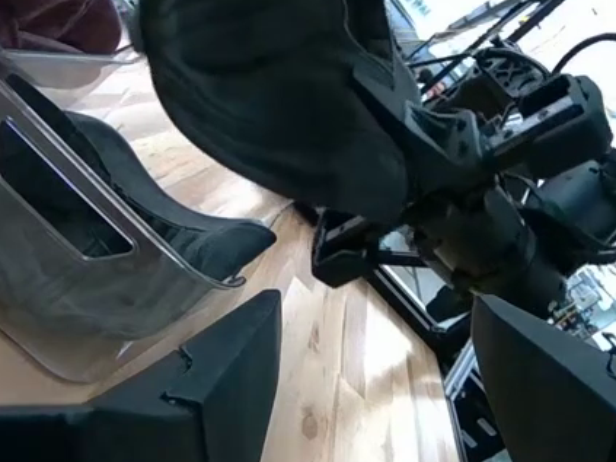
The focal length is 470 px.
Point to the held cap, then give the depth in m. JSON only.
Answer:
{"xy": [271, 88], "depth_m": 0.209}

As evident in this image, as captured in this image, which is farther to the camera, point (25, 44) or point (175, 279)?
point (25, 44)

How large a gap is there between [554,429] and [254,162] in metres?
0.18

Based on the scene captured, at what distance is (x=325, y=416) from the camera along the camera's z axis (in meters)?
0.41

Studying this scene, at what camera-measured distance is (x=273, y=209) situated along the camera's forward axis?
718mm

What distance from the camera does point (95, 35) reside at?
341mm

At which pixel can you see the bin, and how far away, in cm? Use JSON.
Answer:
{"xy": [38, 247], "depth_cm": 22.9}

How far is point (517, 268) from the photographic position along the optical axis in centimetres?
28.2

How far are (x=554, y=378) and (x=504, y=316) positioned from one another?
0.062ft

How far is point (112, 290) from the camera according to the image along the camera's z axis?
0.754 ft

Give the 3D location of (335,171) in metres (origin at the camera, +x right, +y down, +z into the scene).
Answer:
(0.014, -0.029, 0.230)

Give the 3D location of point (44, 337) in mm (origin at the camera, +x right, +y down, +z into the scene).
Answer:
(-139, 56, 259)

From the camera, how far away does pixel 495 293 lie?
11.61 inches

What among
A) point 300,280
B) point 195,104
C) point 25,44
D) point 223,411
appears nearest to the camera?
point 223,411

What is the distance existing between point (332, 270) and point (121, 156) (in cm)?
23.2

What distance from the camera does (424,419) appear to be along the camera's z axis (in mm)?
590

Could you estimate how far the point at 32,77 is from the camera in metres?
0.31

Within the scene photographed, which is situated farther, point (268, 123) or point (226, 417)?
point (268, 123)

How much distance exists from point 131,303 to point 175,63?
0.11 metres
